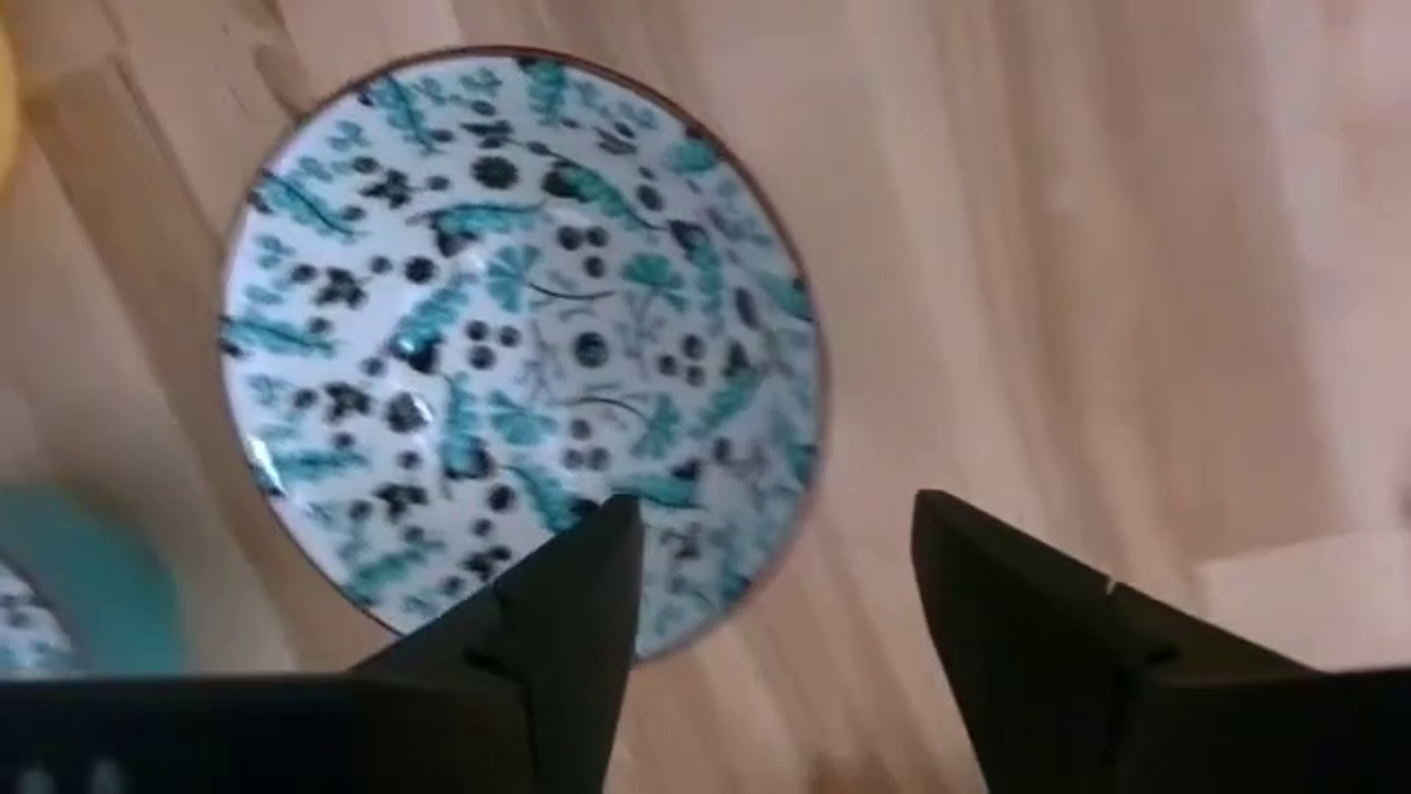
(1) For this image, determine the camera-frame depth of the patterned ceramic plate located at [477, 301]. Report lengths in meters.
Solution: 0.187 m
